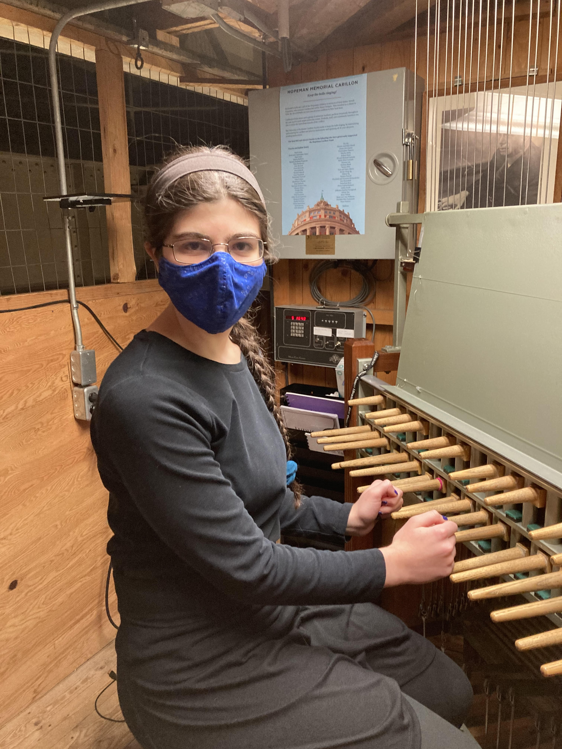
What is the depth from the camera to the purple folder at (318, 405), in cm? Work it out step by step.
Opposite edges: (286, 401), (344, 409)
True size across the line of sight ≈ 21.9 cm
Size in pixels = sqrt((344 - 286)^2 + (409 - 401)^2) = 59 px
Focal length ≈ 570 px
Distance = focal length * true size / size in pixels = 570 * 21.9 / 59 = 211.6 cm
